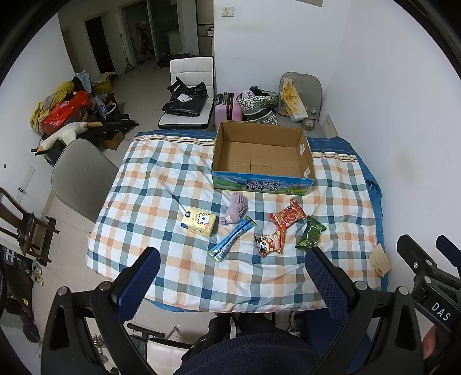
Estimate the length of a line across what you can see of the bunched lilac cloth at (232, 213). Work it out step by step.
Real span ~ 10.4 cm
Edge pixels: (227, 225), (242, 195)
Span in pixels = sqrt((242 - 227)**2 + (225 - 195)**2) = 34 px
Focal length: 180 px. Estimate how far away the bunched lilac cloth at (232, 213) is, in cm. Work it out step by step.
Distance from the camera = focal length * real span / span in pixels = 180 * 10.4 / 34 = 55.1 cm
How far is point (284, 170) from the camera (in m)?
0.65
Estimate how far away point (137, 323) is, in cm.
88.3
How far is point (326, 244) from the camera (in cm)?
52.8
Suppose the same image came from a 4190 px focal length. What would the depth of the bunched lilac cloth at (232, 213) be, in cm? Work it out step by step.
Distance from the camera = focal length * real span / span in pixels = 4190 * 10.4 / 34 = 1281.6 cm
